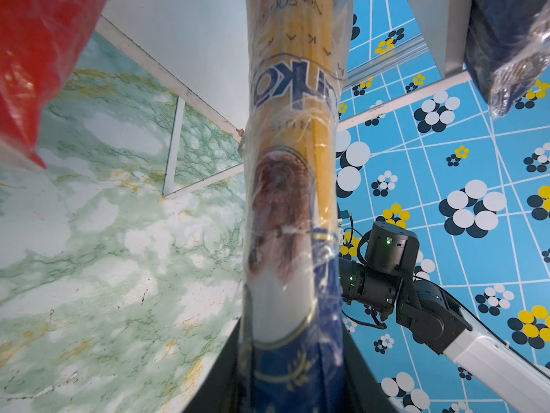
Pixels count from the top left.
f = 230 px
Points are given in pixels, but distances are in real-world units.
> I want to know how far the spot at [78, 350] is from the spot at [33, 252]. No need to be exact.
About 86 mm
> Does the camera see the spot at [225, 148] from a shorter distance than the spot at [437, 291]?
Nope
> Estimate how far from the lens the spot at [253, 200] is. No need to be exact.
About 76 mm
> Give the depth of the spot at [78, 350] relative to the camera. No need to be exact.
About 216 mm
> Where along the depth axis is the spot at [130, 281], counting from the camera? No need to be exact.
About 260 mm
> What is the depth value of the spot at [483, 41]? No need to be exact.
About 113 mm
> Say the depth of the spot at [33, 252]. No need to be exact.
About 205 mm
